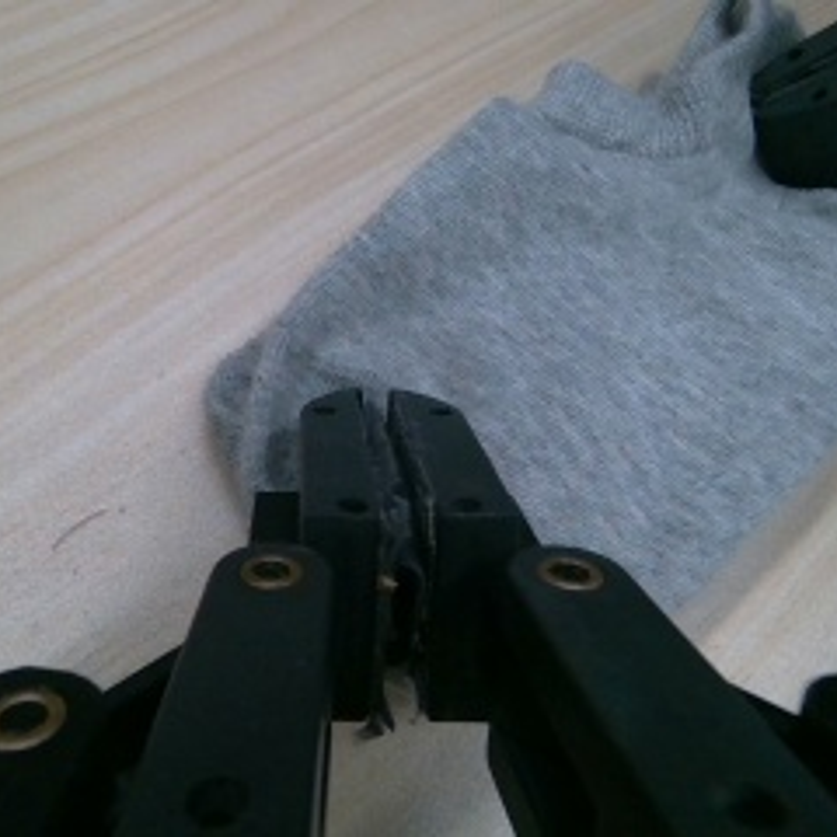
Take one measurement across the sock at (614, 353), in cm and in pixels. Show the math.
True size ≈ 7.9 cm
Edges: (426, 165), (777, 515)
Apparent size = sqrt((777 - 426)^2 + (515 - 165)^2) = 496 px
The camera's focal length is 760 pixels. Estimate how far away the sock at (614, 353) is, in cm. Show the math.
Depth = focal length * true size / apparent size = 760 * 7.9 / 496 = 12.1 cm
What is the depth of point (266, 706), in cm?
5.6
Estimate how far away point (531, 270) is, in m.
0.13
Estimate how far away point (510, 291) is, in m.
0.13
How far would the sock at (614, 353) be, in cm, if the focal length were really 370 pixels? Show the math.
Depth = focal length * true size / apparent size = 370 * 7.9 / 496 = 5.9 cm
